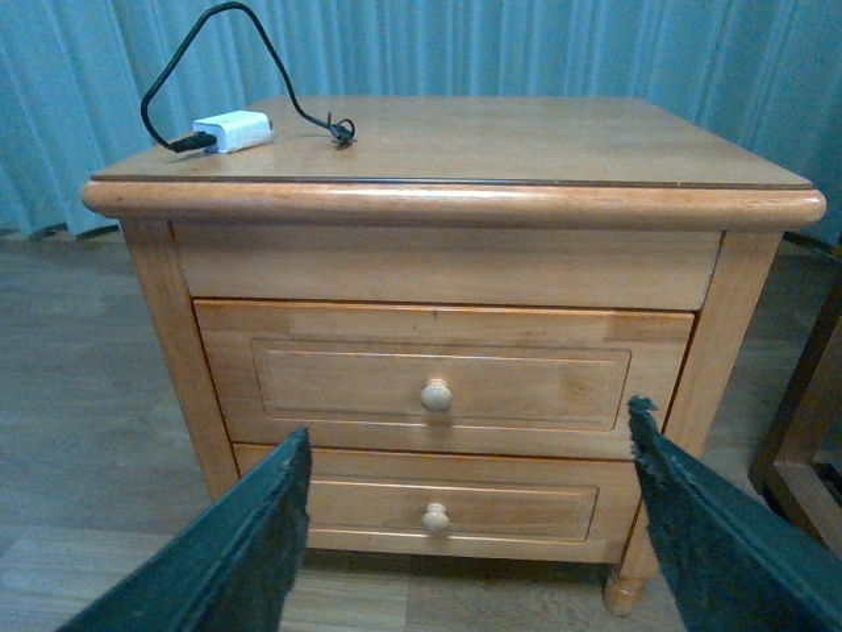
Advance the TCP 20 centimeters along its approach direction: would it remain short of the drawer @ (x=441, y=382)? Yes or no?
Yes
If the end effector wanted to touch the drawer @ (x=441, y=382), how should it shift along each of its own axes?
Right 0.7 centimeters, down 18.0 centimeters and forward 26.0 centimeters
